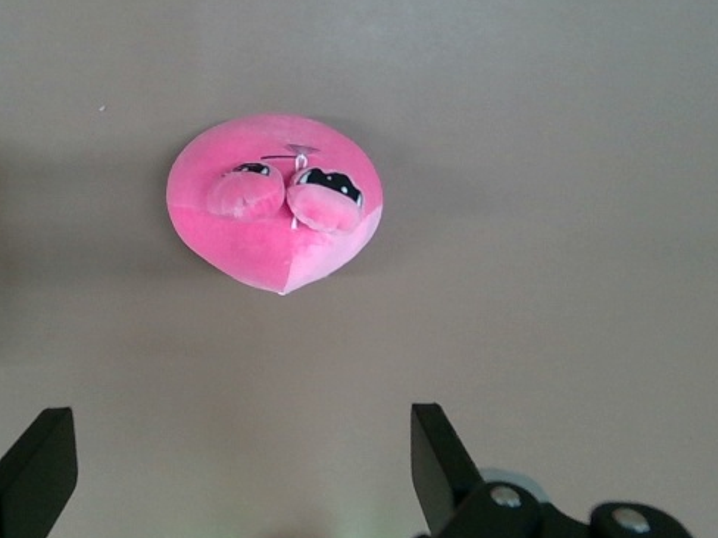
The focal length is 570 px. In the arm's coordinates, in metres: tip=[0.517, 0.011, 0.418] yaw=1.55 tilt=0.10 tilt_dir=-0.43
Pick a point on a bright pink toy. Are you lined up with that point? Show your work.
Bright pink toy: at (272, 196)
Spot straight below the gripper: (277, 214)
Gap right in the picture ≈ -0.001 m
Gap up in the picture ≈ 0.019 m
Picture right, in the arm's axes = (cos(yaw), sin(yaw)) = (cos(1.55), sin(1.55)) = (0.021, 1.000)
Picture up, in the arm's axes = (-sin(yaw), cos(yaw)) = (-1.000, 0.021)
Move = gap right × picture right + gap up × picture up = -0.001 × (0.021, 1.000) + 0.019 × (-1.000, 0.021) = (-0.019, -0.001) m
Target = tip + move = (0.517, 0.011) + (-0.019, -0.001) = (0.498, 0.010) m
Length of the move = √((-0.019)² + (-0.001)²) = 0.019 m
Lined up (within 0.02 m)? 0.019 < 0.02, so yes
